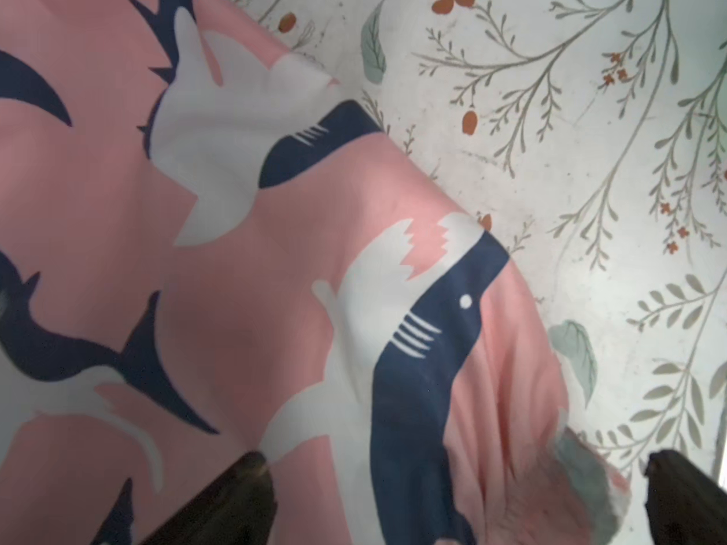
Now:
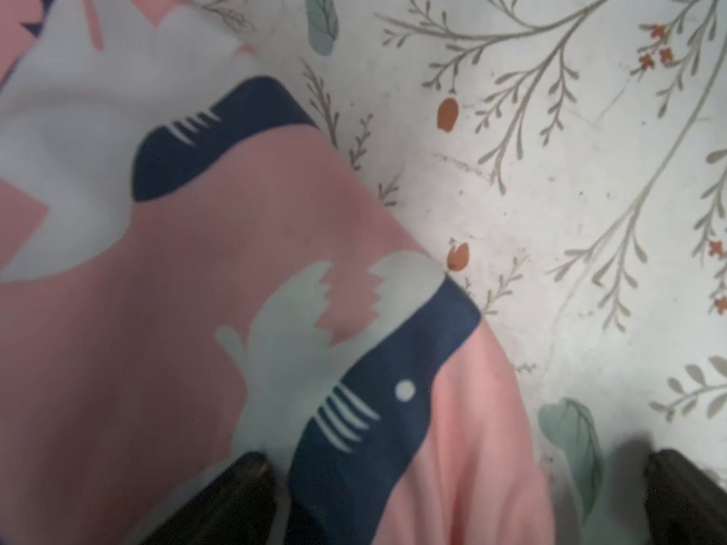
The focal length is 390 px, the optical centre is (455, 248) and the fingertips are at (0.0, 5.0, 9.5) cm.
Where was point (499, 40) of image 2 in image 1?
[503, 68]
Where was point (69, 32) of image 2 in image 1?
[196, 74]
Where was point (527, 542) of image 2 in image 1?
[550, 404]
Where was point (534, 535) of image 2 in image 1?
[554, 399]
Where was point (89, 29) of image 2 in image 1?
[211, 71]
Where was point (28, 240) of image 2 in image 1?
[187, 218]
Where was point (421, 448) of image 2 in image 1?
[476, 342]
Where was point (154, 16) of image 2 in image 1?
[268, 61]
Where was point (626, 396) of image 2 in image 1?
[610, 316]
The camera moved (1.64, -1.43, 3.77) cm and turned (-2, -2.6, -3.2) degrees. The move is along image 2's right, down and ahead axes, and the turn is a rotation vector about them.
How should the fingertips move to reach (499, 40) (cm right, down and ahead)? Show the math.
Match in image 1: (503, 68)
Lens distortion: small
Without the rotation = (503, 68) rotated by (2, 2.6, 3.2) degrees = (533, 53)
Disparity in x = 533 − 499 = 34 px
Pixels from centre = 533 − 455 = 78 px
Depth = (focal length × move right − pixels from centre × move ahead) / disparity = (390 × 1.64 − 78 × 3.77) / 34 = (639.6 − 294.06) / 34 = 345.54 / 34 = 10.2 cm
Right of the camera ≈ 1.2 cm
Down from the camera ≈ -5.1 cm
Offset = (right, down, depth) − fingertips = (1.2, -5.1, 10.2) − (0.0, 5.0, 9.5) = (1.2, -10.1, 0.7) cm
Would closing now pinch that exact spot? no
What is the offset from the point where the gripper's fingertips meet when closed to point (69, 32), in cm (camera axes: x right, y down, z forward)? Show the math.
Match in image 1: (196, 74)
Lens distortion: small
Without the rotation = (196, 74) rotated by (2, 2.6, 3.2) degrees = (227, 49)
Disparity in x = 227 − 69 = 158 px
Pixels from centre = 227 − 455 = -228 px
Depth = (focal length × move right − pixels from centre × move ahead) / disparity = (390 × 1.64 − (-228) × 3.77) / 158 = (639.6 − (-859.56)) / 158 = 1499.16 / 158 = 9.5 cm
Right of the camera ≈ -9.5 cm
Down from the camera ≈ -4.9 cm
Offset = (right, down, depth) − fingertips = (-9.5, -4.9, 9.5) − (0.0, 5.0, 9.5) = (-9.5, -9.9, 0.0) cm
Would closing now pinch that exact spot? no
